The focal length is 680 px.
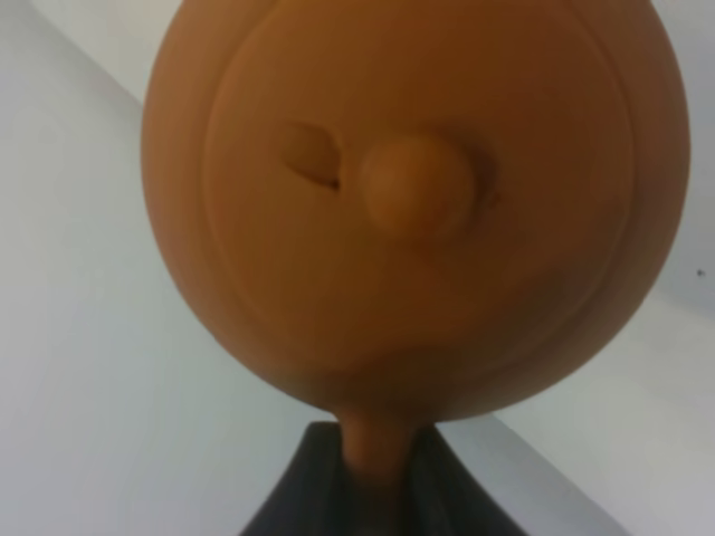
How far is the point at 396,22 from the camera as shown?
8.2 cm

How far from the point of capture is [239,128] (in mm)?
88

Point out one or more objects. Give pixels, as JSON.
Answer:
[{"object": "teapot", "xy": [413, 201]}]

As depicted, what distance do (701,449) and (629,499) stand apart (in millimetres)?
81

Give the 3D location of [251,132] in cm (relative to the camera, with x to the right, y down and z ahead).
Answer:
(-1.3, -1.7, 8.8)

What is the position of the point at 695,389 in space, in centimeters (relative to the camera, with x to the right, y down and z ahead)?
(12.3, 4.5, 24.9)

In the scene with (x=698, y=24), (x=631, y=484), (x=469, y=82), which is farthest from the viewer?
(x=631, y=484)

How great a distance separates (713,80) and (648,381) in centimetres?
13.6

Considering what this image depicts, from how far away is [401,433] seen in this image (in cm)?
9.9

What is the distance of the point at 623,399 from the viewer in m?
0.29

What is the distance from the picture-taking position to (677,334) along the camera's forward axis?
238mm

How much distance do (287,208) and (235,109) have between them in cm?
1.4

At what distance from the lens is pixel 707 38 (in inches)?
6.43

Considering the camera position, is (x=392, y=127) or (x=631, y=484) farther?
(x=631, y=484)

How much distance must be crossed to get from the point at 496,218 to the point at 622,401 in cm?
22.9

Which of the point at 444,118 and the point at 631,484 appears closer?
the point at 444,118

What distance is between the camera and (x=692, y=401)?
254 mm

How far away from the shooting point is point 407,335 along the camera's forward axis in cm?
9.2
